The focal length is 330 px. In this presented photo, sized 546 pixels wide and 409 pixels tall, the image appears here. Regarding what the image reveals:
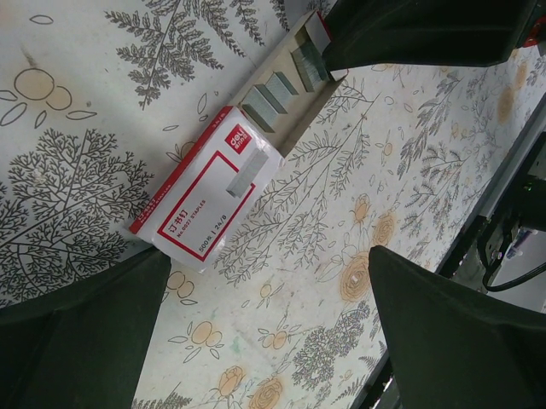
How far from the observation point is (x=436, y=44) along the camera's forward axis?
0.152 m

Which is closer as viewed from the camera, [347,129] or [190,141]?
[190,141]

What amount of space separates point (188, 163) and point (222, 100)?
1.39 inches

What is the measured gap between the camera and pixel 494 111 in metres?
0.334

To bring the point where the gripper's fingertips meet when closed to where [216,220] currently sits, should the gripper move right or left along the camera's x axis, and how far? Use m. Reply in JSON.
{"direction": "left", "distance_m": 0.023}

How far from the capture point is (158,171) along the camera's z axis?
0.462 feet

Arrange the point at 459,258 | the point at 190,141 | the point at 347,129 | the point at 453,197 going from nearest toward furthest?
the point at 190,141, the point at 347,129, the point at 453,197, the point at 459,258

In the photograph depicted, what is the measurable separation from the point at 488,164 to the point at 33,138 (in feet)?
1.314

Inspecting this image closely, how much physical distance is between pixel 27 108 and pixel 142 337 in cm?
8.8

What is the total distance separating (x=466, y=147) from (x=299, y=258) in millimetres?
219

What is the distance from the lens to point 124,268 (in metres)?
0.111

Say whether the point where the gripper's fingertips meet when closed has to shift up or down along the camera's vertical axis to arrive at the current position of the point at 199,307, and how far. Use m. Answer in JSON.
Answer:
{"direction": "down", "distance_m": 0.032}

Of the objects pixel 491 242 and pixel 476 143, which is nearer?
pixel 476 143

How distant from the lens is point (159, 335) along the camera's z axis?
6.30 inches

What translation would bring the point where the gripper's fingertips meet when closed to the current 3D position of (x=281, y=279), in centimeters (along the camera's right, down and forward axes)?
(0.8, 2.5, 5.4)

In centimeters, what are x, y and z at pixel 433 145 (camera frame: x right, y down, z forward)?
(13.3, -5.3, 27.7)

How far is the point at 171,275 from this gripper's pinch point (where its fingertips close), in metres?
0.047

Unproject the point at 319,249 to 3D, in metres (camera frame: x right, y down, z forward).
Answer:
(0.029, 0.026, 0.218)

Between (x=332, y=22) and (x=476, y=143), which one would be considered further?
(x=476, y=143)

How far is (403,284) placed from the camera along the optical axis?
110mm

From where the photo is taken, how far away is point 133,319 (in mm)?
113

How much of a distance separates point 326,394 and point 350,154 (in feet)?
0.637

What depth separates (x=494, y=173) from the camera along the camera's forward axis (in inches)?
14.74

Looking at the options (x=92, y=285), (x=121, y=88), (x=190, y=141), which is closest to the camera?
(x=92, y=285)

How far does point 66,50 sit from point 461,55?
16.1 cm

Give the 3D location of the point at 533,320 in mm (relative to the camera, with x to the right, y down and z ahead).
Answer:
(53, 23, 67)

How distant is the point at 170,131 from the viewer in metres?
0.140
